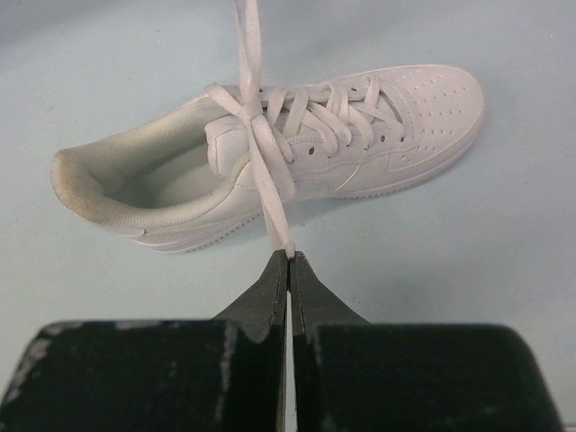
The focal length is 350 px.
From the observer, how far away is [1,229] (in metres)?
0.301

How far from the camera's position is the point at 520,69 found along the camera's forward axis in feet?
0.971

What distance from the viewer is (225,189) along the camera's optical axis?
189 millimetres

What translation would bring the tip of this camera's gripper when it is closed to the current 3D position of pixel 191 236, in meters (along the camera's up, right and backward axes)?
(0.005, -0.063, -0.076)

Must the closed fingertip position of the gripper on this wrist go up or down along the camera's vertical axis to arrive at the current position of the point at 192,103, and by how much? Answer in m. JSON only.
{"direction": "up", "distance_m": 0.083}

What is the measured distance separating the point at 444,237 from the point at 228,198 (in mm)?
172

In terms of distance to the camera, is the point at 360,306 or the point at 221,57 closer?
the point at 360,306

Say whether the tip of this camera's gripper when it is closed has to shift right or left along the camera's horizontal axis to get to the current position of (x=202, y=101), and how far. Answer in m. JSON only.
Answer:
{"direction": "left", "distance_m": 0.049}

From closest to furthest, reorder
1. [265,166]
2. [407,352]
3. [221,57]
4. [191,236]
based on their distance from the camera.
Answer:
[407,352] < [265,166] < [191,236] < [221,57]

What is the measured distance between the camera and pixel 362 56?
311mm

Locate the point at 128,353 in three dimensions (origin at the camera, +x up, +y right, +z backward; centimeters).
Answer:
(-1.3, -1.5, -3.3)

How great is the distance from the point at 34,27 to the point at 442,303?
0.459 m

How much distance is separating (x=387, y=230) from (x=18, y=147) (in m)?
0.337

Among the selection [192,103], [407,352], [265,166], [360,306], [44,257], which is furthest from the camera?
[44,257]

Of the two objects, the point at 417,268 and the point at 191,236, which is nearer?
the point at 191,236

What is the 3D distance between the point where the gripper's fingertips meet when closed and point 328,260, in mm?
126

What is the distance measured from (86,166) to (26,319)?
172mm

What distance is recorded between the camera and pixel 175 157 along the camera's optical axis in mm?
242

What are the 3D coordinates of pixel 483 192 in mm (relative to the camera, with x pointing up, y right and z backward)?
(20, 150, -274)

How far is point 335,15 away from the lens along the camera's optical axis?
12.74 inches

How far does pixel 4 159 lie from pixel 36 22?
0.148 meters

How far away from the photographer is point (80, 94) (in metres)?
0.327

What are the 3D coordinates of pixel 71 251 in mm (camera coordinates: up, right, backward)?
(-28, -184, -291)

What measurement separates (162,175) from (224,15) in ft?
0.605

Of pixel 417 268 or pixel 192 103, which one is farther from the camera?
pixel 417 268

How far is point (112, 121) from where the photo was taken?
1.040 feet

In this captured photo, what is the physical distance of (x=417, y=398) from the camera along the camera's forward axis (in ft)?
0.099
